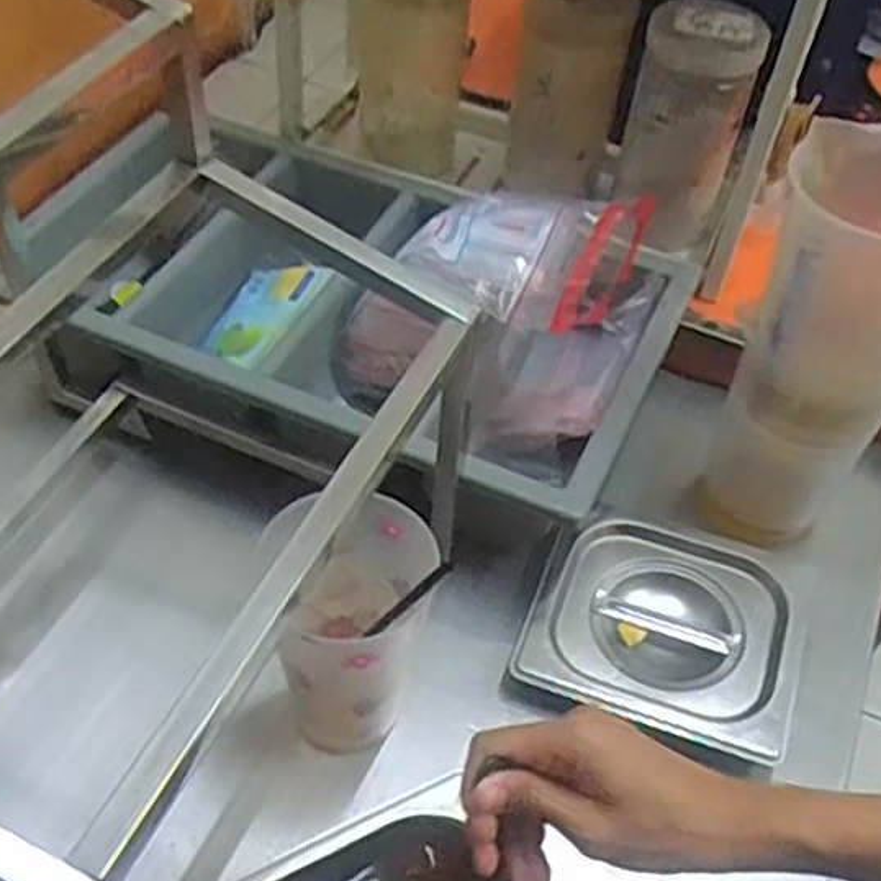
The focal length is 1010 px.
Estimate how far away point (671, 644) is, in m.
0.67
